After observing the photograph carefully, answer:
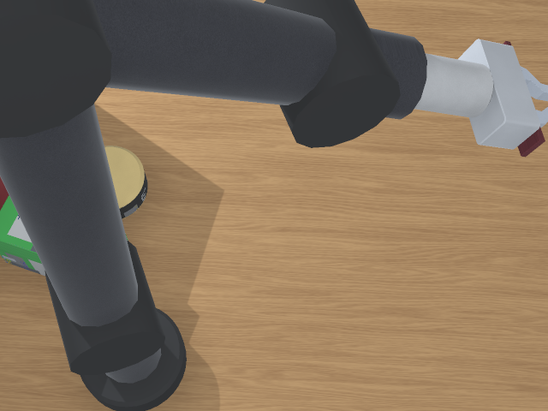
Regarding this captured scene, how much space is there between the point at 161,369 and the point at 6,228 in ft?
0.727

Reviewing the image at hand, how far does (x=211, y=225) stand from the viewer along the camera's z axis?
94.5cm

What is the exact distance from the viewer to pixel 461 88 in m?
0.630

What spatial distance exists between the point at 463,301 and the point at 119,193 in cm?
40.1

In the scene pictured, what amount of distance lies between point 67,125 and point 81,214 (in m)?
0.091

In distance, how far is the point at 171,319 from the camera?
862 millimetres

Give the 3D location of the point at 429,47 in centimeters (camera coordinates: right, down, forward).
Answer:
(19.9, -20.3, 105.7)

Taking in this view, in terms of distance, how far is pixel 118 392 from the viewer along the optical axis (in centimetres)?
82.5

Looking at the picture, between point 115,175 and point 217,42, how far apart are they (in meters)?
0.505

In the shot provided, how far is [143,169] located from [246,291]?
183mm

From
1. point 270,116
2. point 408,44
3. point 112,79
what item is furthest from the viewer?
point 270,116

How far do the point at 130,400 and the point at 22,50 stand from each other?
545mm

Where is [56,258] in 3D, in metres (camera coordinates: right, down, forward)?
(-0.146, 0.035, 0.553)

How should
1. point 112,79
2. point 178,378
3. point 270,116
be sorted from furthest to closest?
1. point 270,116
2. point 178,378
3. point 112,79

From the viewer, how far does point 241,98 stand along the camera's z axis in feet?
1.711

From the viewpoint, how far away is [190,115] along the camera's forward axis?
3.323 ft

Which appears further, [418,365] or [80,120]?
[418,365]

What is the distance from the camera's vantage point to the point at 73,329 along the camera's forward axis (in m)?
0.677

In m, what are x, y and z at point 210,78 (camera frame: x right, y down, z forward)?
(-0.036, -0.072, 0.468)

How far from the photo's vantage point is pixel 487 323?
2.924 ft

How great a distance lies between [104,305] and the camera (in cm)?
63.6

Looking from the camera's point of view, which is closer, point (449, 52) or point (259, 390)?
point (259, 390)
